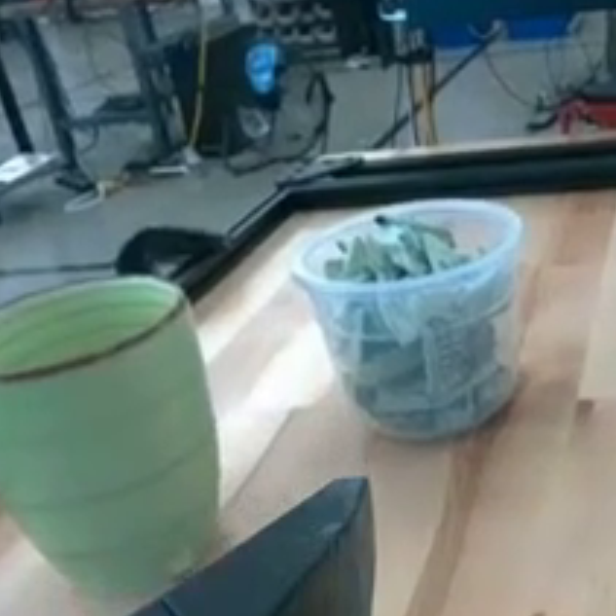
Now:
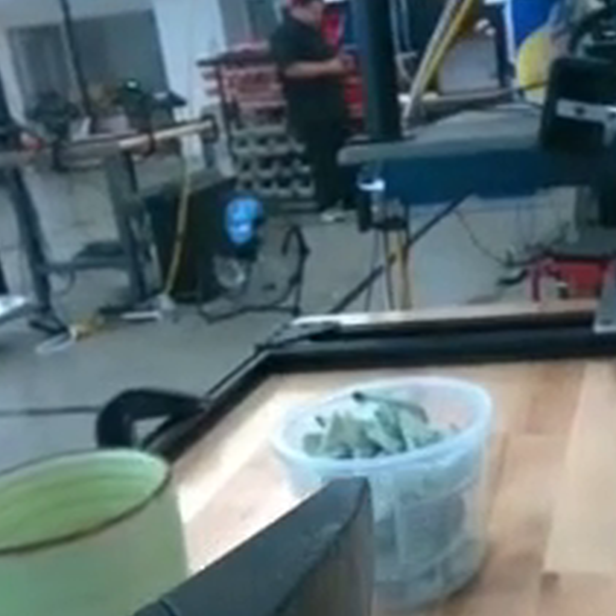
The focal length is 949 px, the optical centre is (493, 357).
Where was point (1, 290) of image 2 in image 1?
[26, 148]
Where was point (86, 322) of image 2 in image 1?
[113, 178]
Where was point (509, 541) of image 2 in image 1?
[542, 370]
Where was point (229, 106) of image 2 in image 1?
out of view
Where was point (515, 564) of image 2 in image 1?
[548, 393]
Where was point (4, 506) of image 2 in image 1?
[18, 336]
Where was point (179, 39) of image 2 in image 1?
out of view
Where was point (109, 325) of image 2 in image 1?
[136, 181]
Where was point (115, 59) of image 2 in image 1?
out of view
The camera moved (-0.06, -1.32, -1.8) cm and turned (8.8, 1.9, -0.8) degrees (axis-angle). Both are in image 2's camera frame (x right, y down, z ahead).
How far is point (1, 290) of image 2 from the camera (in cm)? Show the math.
In image 1: (26, 148)
Lens distortion: small
Without the rotation = (26, 148) rotated by (-8.8, -1.9, 0.8) degrees = (-1, 288)
Disparity in x = -1 - 1 = -2 px, too small to triangulate
Depth: about 363.5 cm
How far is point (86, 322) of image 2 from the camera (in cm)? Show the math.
In image 1: (113, 178)
Lens distortion: small
Without the rotation = (113, 178) rotated by (-8.8, -1.9, 0.8) degrees = (84, 319)
Disparity in y = 319 - 322 = -3 px, too small to triangulate
Depth: about 333.6 cm
